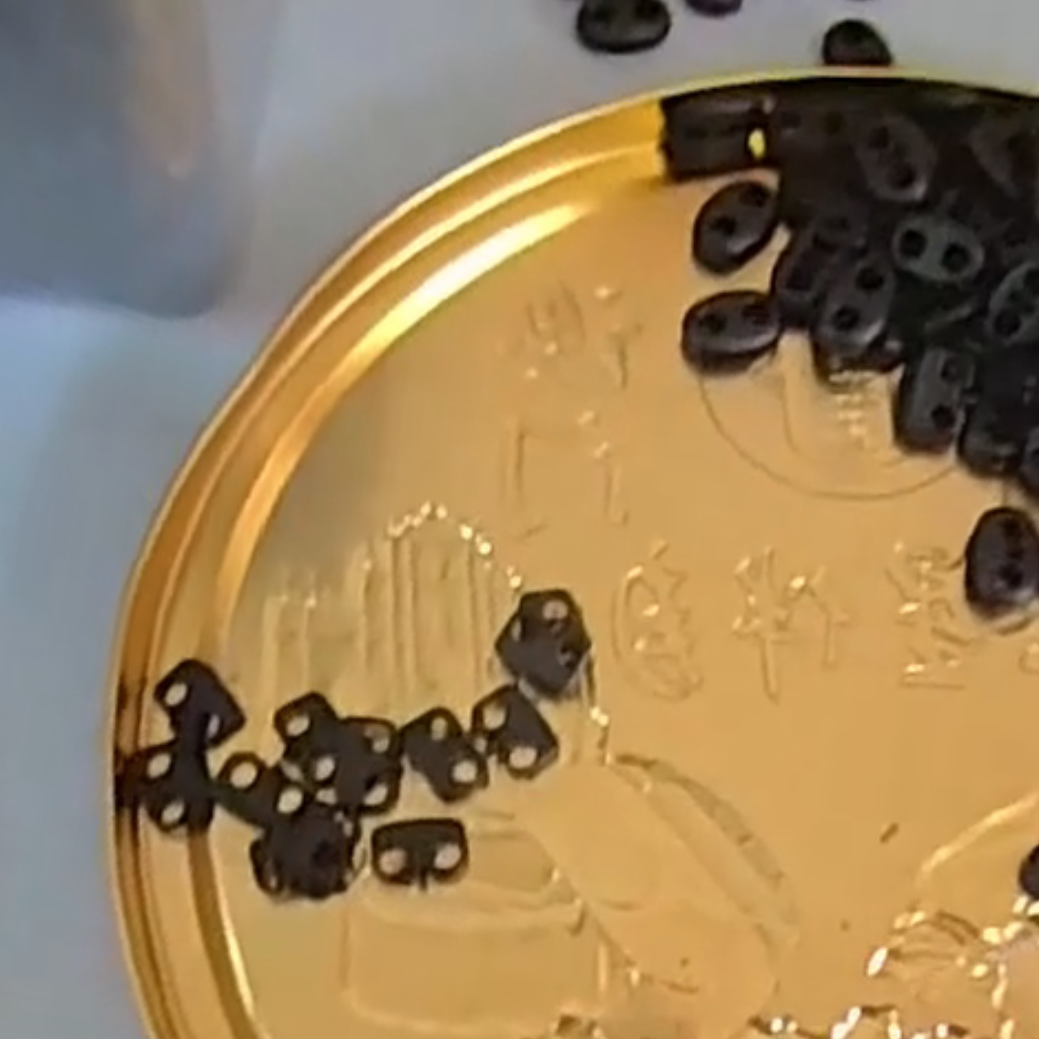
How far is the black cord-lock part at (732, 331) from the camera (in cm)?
33.4
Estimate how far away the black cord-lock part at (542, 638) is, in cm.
31.0
